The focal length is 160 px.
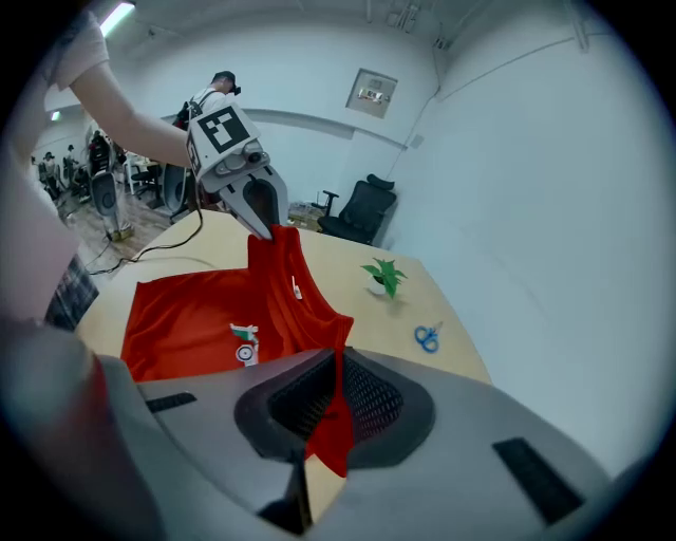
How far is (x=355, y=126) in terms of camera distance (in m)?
1.47

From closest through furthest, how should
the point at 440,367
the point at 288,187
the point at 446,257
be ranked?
the point at 440,367
the point at 446,257
the point at 288,187

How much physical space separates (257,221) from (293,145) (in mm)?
2249

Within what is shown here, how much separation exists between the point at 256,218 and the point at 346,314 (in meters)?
0.26

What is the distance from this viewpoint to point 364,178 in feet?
6.03

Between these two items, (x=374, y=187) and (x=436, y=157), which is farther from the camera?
(x=374, y=187)

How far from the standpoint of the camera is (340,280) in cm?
43.7

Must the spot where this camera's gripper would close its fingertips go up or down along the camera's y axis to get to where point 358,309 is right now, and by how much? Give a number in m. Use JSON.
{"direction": "down", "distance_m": 0.039}

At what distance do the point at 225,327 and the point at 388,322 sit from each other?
0.34m

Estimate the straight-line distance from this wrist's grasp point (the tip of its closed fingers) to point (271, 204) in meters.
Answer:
0.21

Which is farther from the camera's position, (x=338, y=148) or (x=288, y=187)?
(x=288, y=187)

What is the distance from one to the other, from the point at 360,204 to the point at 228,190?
175.1cm

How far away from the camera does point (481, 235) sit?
0.55m

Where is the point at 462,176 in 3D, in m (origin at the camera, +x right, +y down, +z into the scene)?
(0.705, -0.541, 0.713)

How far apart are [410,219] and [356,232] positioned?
548 mm

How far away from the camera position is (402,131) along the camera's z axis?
143.0 cm

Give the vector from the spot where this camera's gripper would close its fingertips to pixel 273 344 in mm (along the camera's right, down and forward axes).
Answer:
(-99, 65, 122)

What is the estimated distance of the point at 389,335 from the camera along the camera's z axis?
1.119ft

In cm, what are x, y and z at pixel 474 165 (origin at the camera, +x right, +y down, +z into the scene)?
(72.3, -56.5, 61.3)

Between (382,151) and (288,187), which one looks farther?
(288,187)

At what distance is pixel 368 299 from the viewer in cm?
41.1

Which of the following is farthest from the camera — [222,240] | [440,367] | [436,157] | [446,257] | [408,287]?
[436,157]

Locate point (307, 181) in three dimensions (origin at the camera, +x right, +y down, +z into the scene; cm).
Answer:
(-44.0, -122.7, 201.0)

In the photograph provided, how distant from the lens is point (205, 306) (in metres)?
0.25

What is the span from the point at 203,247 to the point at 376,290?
1.599 feet

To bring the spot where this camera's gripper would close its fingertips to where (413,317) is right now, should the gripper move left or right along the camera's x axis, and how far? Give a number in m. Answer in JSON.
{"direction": "right", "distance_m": 0.209}

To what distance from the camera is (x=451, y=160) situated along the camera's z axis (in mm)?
828
